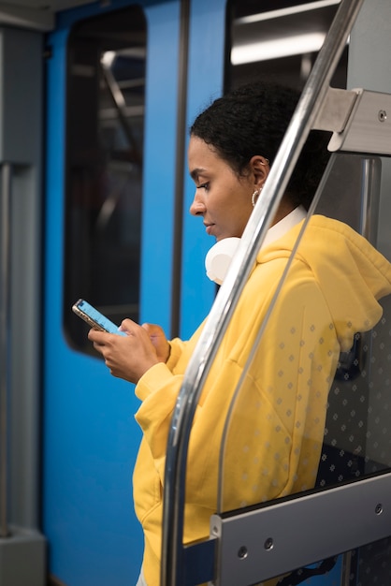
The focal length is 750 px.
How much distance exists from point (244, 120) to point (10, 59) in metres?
1.79

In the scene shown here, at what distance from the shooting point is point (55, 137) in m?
3.16

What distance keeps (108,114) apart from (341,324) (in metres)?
4.96

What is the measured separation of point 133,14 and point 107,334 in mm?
1839

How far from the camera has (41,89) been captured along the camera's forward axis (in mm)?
3182

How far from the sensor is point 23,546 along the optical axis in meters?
3.23

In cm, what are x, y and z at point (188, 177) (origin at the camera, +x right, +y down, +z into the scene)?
(-2, -38, 249)

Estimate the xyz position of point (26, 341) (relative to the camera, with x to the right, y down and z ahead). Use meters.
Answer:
(-0.74, 0.21, 3.29)

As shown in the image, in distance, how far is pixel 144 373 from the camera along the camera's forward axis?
4.69ft

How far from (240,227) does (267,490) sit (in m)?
0.59

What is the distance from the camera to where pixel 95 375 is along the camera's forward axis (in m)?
2.99

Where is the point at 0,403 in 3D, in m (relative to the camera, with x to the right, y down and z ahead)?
(-0.83, 0.47, 3.21)

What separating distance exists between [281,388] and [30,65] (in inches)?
90.6

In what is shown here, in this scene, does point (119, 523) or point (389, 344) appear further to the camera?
point (119, 523)

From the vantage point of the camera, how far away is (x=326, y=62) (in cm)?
117

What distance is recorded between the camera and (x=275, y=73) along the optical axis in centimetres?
249

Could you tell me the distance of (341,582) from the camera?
151 cm

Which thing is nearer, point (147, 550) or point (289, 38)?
point (147, 550)

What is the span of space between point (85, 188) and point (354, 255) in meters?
3.03

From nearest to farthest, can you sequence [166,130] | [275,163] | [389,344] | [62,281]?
[275,163]
[389,344]
[166,130]
[62,281]

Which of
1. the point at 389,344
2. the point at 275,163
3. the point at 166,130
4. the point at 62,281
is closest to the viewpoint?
the point at 275,163

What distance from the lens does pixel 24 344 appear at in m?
3.29

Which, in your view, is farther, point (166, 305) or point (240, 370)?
point (166, 305)
